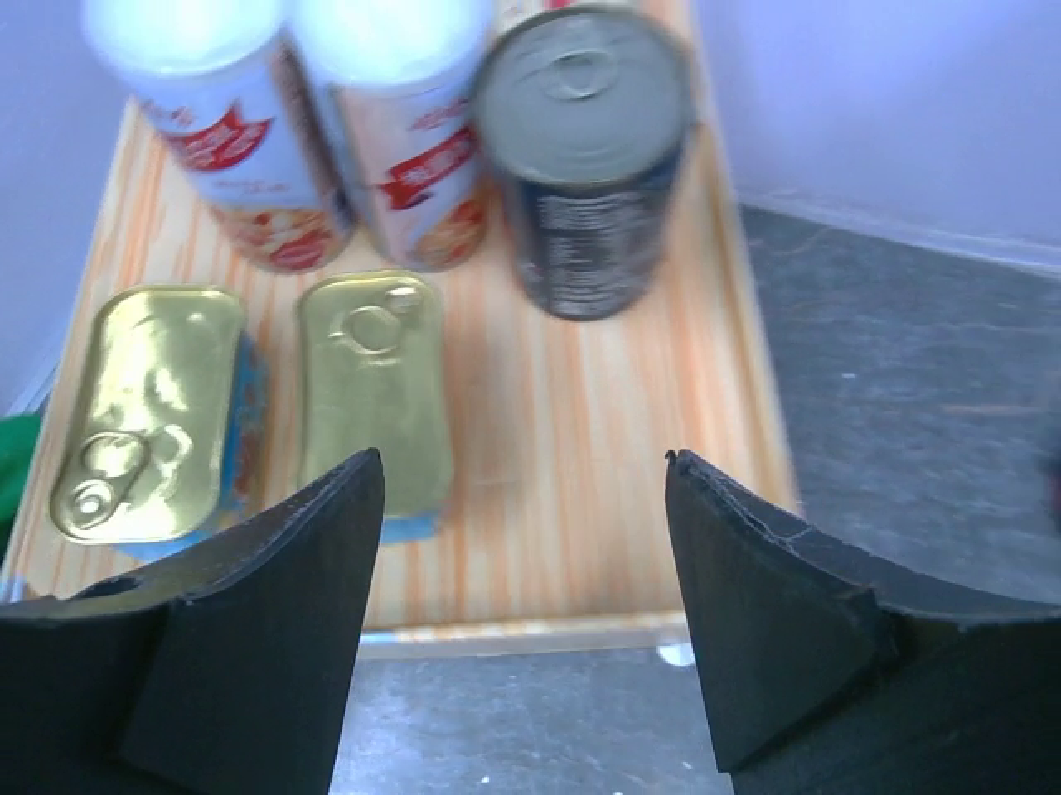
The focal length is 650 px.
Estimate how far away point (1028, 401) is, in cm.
56.2
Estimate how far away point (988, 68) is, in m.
0.482
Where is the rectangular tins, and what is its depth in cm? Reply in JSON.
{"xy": [373, 398], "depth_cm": 23.5}
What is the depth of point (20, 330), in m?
0.668
